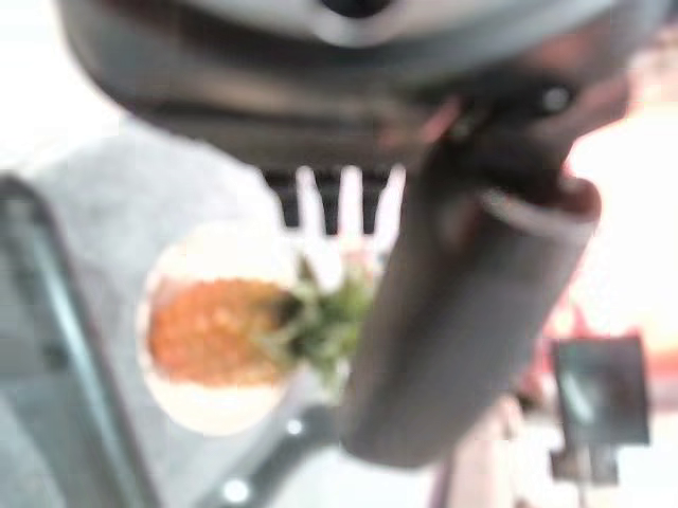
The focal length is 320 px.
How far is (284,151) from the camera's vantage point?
61 mm

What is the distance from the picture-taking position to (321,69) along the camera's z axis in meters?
0.044

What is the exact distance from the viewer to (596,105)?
0.146ft

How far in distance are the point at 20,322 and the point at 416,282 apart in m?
0.233

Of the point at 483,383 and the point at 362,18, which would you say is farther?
the point at 483,383

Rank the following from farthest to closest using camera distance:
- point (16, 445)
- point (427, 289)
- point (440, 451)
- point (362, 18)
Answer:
point (16, 445), point (440, 451), point (427, 289), point (362, 18)

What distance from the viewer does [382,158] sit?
65 millimetres

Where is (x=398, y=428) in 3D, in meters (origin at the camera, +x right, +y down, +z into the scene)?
(0.012, 0.045, 0.090)

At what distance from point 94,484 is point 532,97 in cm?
28.7

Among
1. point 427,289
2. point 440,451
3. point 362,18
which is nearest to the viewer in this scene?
point 362,18

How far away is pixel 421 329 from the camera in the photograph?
6.9cm

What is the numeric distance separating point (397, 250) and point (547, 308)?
3.1 centimetres

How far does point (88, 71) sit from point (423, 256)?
0.060m

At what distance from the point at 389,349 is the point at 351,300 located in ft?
0.426

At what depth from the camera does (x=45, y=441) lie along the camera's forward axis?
0.182 metres

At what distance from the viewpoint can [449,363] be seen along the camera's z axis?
0.070m

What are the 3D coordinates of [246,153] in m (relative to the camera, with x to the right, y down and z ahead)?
(-0.020, -0.021, 0.060)

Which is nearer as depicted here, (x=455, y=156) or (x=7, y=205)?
(x=455, y=156)

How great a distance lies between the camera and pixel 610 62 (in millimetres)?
39

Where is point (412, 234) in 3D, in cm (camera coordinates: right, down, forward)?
(1.2, -0.7, 6.5)

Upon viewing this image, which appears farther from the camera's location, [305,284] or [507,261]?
[305,284]

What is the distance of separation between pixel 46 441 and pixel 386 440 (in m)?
0.216

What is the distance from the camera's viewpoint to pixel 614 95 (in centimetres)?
4.3
